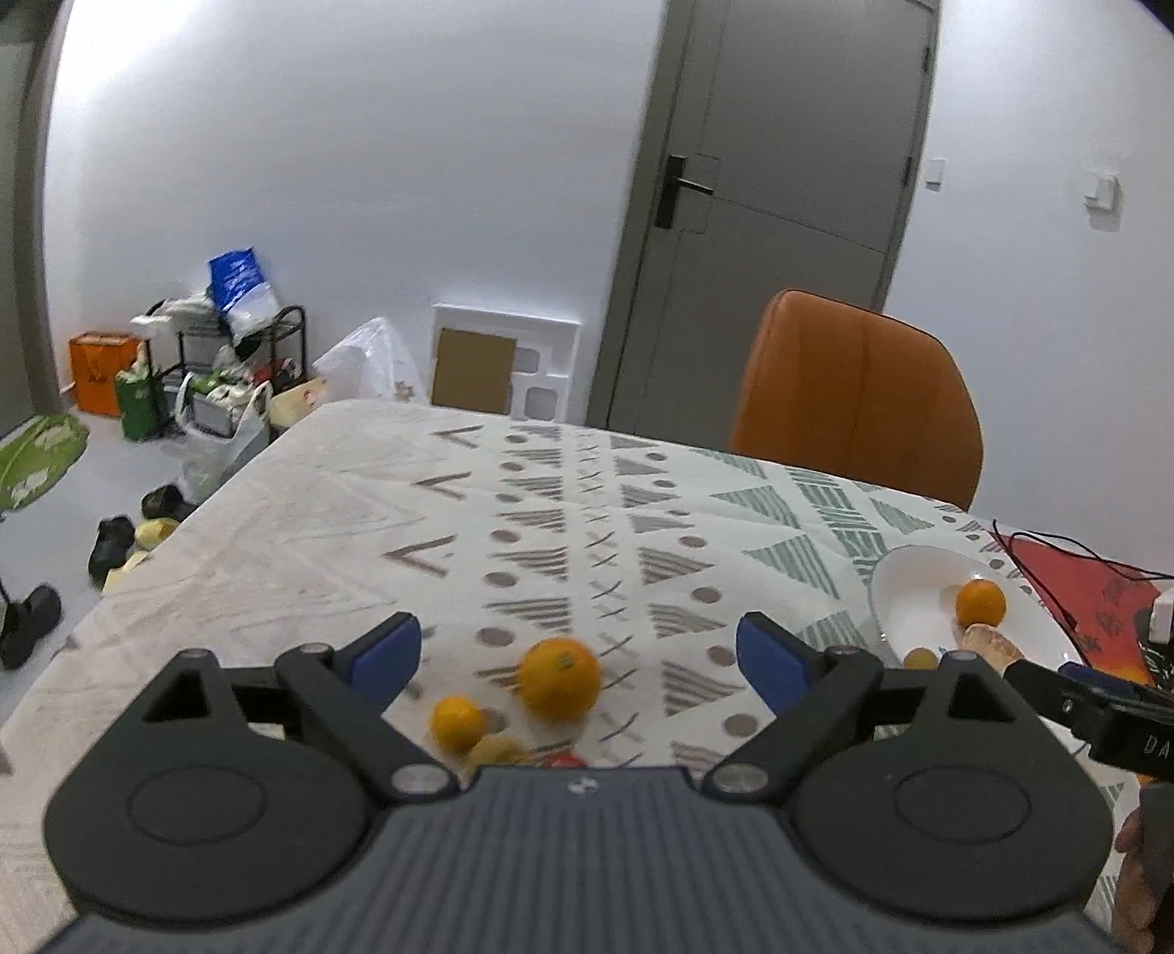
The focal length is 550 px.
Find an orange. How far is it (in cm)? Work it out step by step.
Pixel: (560, 671)
Opposite edges: (518, 679), (600, 679)
Span in pixels = 600 - 518 = 82 px
True span ~ 3.7 cm
Depth = focal length * true span / span in pixels = 550 * 3.7 / 82 = 24.8 cm
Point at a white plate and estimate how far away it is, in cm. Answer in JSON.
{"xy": [915, 588], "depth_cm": 34.6}
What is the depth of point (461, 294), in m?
1.601
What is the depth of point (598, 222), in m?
1.485
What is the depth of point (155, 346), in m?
1.505
